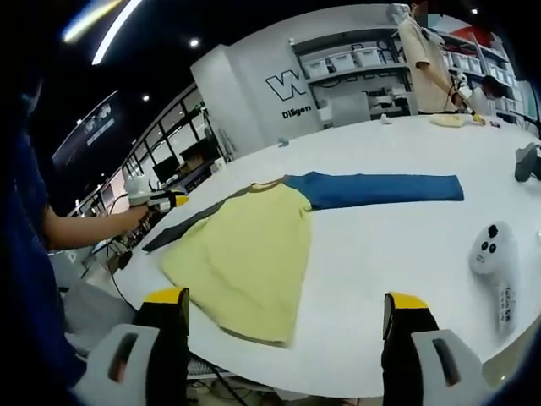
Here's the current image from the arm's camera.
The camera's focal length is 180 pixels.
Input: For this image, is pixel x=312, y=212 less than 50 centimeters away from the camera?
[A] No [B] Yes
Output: B
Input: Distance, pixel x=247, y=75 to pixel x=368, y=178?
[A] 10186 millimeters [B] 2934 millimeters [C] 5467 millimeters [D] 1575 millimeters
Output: B
